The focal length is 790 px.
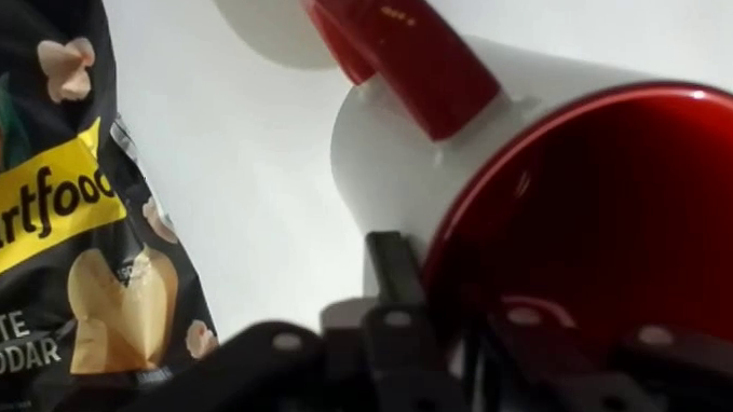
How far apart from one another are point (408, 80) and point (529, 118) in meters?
0.030

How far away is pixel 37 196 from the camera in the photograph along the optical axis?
0.759 feet

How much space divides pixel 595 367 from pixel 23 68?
0.567ft

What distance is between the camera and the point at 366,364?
4.64 inches

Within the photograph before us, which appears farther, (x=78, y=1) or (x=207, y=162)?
(x=207, y=162)

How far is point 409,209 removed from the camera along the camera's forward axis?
0.165m

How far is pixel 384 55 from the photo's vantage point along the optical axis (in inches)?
6.80

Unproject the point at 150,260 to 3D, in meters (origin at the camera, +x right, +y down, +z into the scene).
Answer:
(-0.068, 0.017, 0.244)

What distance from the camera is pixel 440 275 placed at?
0.150 m

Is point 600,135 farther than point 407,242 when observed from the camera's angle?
Yes

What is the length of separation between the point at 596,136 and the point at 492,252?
0.043m

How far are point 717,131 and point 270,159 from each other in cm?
15.1

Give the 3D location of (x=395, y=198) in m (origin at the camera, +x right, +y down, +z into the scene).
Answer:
(0.006, -0.002, 0.172)

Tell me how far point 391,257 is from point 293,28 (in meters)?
0.132

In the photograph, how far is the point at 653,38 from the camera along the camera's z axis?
304mm

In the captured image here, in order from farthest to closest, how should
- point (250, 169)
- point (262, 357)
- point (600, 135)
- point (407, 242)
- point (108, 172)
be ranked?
point (250, 169) > point (108, 172) > point (600, 135) > point (407, 242) > point (262, 357)

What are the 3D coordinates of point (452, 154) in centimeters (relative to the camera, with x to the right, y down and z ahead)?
(1.6, -1.0, 15.8)

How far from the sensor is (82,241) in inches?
9.38

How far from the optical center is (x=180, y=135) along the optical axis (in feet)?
0.878

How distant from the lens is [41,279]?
0.242 m

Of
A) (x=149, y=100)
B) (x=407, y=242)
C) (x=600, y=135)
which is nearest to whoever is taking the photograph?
(x=407, y=242)

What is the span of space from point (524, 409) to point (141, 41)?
18.6 cm

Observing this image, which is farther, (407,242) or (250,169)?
(250,169)
